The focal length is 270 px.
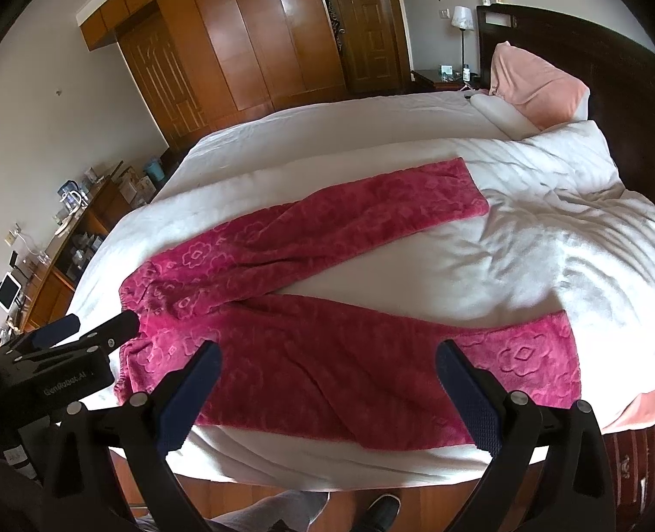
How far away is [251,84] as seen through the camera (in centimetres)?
225.1

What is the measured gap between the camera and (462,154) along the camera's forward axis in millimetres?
560

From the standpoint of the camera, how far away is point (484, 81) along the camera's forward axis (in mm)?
1237

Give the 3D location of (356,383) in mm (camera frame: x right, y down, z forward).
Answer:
(41, 165, 347)

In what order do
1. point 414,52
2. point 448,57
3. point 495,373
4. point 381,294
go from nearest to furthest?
point 495,373 < point 381,294 < point 448,57 < point 414,52

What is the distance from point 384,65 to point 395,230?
3375 mm

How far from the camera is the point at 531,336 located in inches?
11.57

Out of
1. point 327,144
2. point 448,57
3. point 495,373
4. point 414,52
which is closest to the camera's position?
point 495,373

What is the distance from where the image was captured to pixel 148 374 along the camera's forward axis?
0.43 m

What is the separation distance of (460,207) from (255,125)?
1399 mm

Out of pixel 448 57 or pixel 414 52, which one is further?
pixel 414 52

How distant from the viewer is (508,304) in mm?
350

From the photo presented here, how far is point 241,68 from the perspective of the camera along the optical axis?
2104 mm

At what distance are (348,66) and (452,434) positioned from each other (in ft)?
12.06

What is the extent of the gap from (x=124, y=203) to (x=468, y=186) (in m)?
2.55

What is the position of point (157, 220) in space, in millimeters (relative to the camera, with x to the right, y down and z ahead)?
(-510, -139, 676)

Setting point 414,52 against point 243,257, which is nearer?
point 243,257

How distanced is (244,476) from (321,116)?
151.3 cm

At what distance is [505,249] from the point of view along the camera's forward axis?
39.3 cm

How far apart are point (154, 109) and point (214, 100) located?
4.256ft

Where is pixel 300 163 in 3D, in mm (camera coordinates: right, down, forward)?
(-71, -268, 659)

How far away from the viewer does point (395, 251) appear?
0.46 meters

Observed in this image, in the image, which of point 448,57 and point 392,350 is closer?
point 392,350
